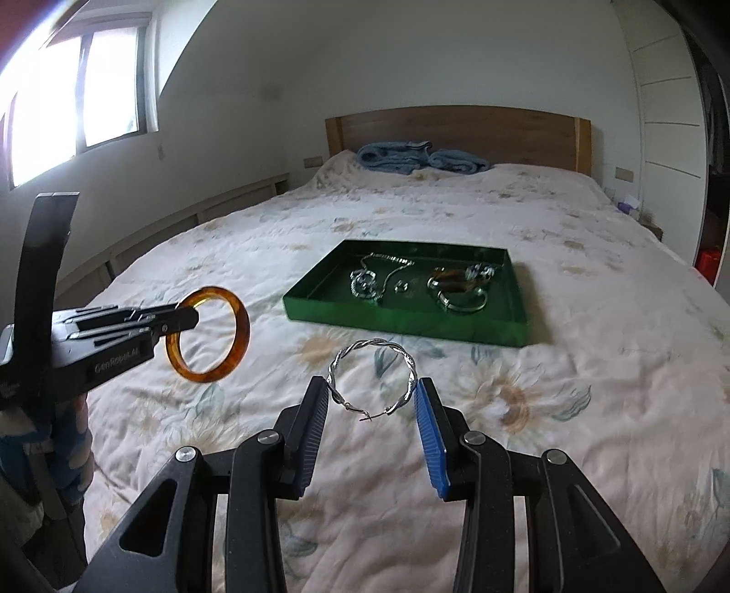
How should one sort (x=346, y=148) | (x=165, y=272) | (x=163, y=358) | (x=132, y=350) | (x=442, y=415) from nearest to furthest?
1. (x=442, y=415)
2. (x=132, y=350)
3. (x=163, y=358)
4. (x=165, y=272)
5. (x=346, y=148)

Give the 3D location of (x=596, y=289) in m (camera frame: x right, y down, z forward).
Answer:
(0.358, -0.034, 0.343)

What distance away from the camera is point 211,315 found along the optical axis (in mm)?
403

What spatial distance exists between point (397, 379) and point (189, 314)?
193 mm

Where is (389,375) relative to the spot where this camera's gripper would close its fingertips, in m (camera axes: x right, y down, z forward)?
(0.017, 0.026, 0.139)

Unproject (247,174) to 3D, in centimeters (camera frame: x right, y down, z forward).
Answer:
(-89.5, -98.1, 171.0)

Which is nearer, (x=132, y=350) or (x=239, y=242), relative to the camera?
(x=132, y=350)

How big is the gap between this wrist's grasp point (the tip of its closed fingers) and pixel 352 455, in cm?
10.4

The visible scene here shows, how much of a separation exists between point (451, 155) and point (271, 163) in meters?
1.390

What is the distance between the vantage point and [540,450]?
6.81 inches

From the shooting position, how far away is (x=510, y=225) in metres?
0.625

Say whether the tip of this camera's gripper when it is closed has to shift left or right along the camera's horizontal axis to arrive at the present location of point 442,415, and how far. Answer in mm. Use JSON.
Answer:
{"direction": "right", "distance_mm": 23}

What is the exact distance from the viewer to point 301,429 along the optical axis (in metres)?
0.080

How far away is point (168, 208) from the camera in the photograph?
1199mm

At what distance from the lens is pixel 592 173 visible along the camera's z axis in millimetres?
1278

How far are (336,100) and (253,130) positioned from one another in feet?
2.145

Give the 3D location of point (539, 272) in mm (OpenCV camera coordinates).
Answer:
(280, -64, 408)

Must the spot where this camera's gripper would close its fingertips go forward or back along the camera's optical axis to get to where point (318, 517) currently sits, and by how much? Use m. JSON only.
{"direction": "forward", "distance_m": 0.027}

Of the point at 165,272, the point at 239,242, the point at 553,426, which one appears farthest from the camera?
the point at 239,242

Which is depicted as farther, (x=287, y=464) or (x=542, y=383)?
(x=542, y=383)

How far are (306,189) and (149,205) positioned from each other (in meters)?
0.905

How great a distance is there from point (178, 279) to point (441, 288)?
58.6 centimetres

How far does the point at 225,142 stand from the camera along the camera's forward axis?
56.63 inches

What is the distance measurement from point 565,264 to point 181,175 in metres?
1.796

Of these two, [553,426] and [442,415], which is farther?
[553,426]

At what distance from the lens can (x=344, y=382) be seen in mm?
264

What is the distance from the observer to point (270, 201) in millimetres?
1217
